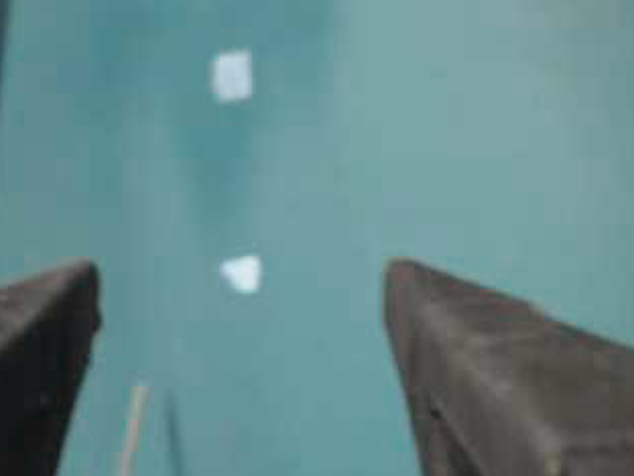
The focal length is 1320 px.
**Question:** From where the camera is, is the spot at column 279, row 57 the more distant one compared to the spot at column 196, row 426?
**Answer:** Yes

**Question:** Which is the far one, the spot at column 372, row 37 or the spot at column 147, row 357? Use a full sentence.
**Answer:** Between the spot at column 147, row 357 and the spot at column 372, row 37, the one that lies farther from the camera is the spot at column 372, row 37.

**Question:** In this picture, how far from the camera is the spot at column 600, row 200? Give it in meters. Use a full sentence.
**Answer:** Seen from the camera, the spot at column 600, row 200 lies at a depth of 0.377 meters.

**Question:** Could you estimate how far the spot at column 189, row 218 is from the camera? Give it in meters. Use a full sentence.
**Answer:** The distance from the camera to the spot at column 189, row 218 comes out to 0.369 meters.

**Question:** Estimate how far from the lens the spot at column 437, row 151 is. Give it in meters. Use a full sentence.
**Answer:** The distance between the lens and the spot at column 437, row 151 is 0.386 meters.

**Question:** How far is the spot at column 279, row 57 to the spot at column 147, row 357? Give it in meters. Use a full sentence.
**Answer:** The 3D distance between the spot at column 279, row 57 and the spot at column 147, row 357 comes to 0.111 meters.

